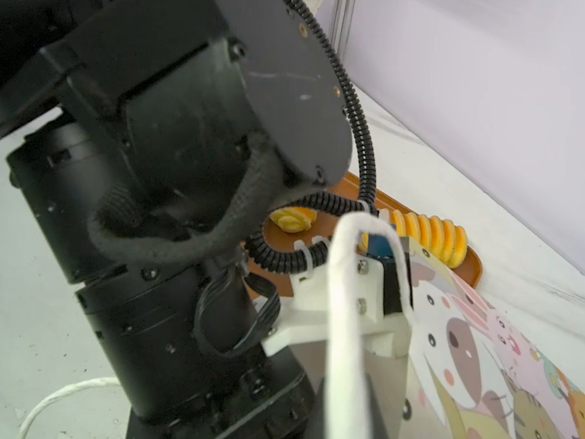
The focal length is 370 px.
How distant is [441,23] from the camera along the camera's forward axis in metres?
0.591

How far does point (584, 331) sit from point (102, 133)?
0.529m

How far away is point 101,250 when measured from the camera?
11.4 cm

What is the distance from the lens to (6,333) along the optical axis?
378 mm

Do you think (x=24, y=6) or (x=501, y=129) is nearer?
(x=24, y=6)

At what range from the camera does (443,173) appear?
600mm

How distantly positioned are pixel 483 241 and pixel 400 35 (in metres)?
0.406

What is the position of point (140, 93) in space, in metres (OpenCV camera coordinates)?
(-0.037, -0.030, 0.096)

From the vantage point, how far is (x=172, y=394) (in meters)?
0.145

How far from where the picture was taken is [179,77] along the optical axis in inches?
3.63

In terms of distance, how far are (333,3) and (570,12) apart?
48.7 cm

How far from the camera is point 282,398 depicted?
13.8 cm

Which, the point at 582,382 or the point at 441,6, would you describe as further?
the point at 441,6

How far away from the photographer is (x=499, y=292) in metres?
0.446

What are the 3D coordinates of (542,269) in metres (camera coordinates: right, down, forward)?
(0.341, 0.063, 0.477)

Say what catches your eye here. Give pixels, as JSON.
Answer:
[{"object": "white cord handle", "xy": [346, 347]}]

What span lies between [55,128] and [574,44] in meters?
0.564

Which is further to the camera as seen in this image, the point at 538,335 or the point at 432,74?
the point at 432,74
